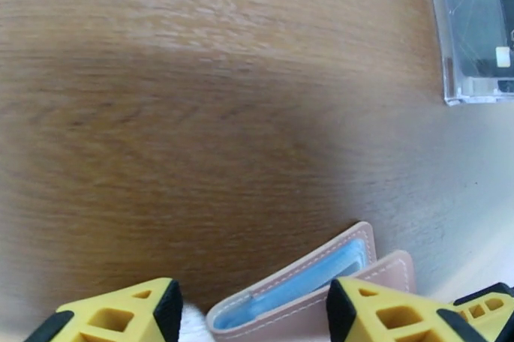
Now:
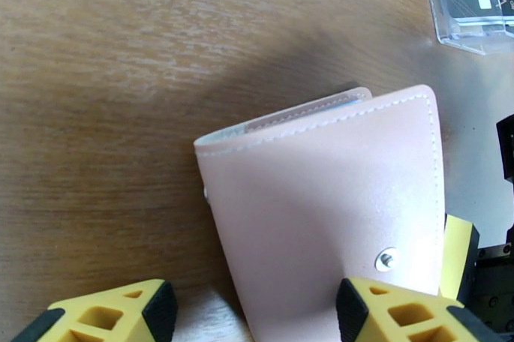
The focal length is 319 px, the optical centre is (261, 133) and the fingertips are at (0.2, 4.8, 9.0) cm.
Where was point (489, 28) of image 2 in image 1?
[505, 85]
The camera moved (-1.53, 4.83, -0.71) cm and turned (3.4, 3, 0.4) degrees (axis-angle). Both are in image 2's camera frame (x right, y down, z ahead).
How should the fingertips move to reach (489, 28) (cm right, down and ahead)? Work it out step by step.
In image 1: (505, 85)
Lens distortion: too large to triangulate
Depth by eye ≈ 14.7 cm
Right of the camera ≈ 14.2 cm
Down from the camera ≈ -6.5 cm
From the fingertips = (right, down, depth) − fingertips = (14.2, -6.5, 14.7) − (0.2, 4.8, 9.0) = (14.0, -11.3, 5.7) cm
Is that point where the fingertips would close? no
